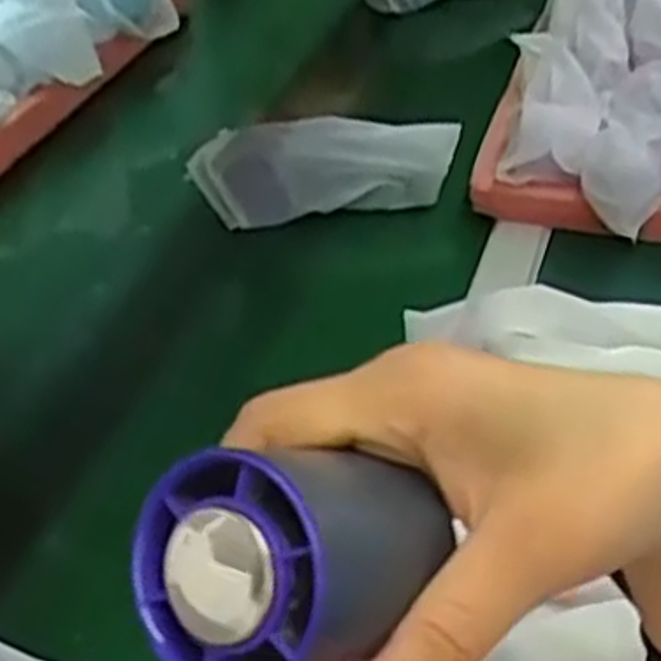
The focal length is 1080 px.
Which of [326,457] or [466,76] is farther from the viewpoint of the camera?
[466,76]

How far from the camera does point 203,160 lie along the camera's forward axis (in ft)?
2.65

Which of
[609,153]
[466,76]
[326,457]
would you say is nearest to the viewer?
[326,457]

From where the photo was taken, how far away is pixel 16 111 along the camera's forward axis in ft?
3.00

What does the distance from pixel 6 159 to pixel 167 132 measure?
0.903 feet

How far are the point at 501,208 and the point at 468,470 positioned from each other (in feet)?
1.95

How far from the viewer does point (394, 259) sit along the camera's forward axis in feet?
2.83

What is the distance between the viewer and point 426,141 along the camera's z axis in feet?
2.72

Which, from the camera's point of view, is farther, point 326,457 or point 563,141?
point 563,141

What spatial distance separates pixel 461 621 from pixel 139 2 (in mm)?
883

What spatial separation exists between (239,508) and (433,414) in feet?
0.17

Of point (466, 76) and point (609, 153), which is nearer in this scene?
point (609, 153)

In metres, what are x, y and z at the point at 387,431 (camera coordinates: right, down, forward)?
(0.013, 0.023, 0.247)

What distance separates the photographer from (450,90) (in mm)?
1186

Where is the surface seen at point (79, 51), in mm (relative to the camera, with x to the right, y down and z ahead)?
(-194, -214, 931)

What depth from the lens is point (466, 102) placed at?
1192 mm

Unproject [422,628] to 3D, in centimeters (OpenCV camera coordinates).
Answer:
(2.0, 6.4, 22.6)

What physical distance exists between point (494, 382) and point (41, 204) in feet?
2.63

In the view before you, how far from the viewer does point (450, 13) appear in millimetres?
1194

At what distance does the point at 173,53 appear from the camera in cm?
111.5

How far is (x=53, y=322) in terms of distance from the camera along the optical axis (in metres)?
0.79

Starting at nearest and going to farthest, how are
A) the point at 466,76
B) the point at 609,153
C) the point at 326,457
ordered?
the point at 326,457 → the point at 609,153 → the point at 466,76

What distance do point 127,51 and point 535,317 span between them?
22.35 inches
